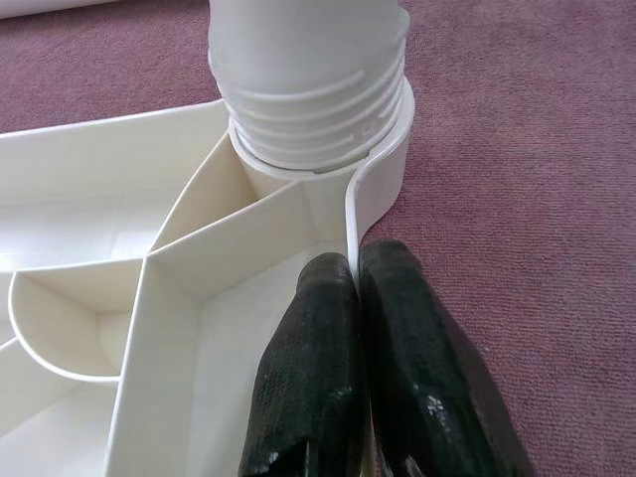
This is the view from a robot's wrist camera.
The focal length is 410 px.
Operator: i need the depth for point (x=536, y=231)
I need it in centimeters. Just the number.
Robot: 14.2
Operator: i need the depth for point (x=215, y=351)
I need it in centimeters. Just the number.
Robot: 14.6
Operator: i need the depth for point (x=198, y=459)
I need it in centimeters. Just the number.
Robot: 12.7
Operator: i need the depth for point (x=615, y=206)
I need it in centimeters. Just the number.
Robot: 14.1
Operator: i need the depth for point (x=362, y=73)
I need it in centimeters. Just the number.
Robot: 10.1
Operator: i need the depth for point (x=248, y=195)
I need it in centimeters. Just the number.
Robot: 16.3
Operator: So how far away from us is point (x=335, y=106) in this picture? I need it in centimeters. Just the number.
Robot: 10.4
